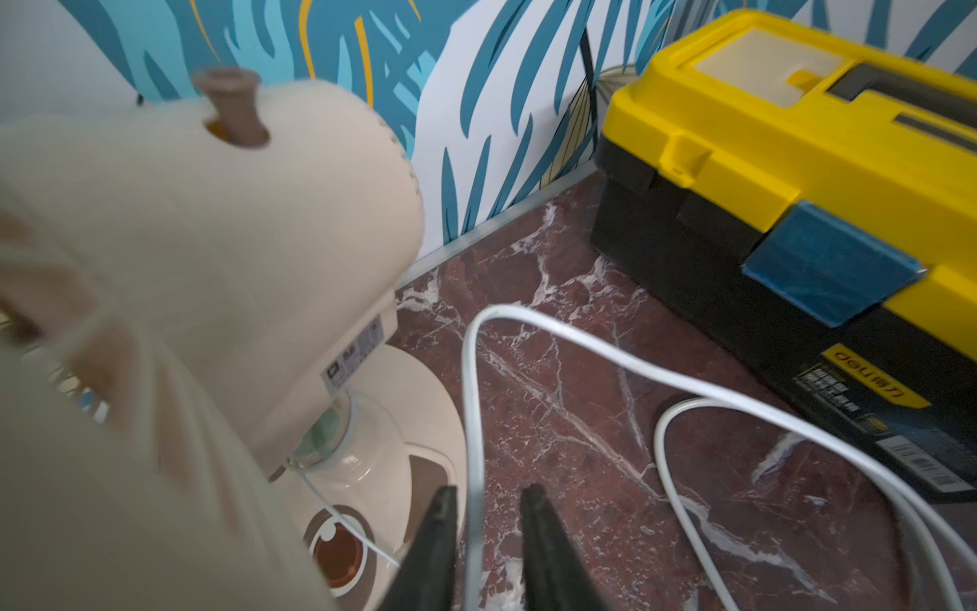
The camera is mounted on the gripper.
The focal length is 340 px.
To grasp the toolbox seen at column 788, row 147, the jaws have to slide right.
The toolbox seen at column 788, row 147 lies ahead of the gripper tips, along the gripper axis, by 15.8 centimetres.
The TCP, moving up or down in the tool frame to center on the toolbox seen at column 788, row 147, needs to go 7.4 centimetres up.
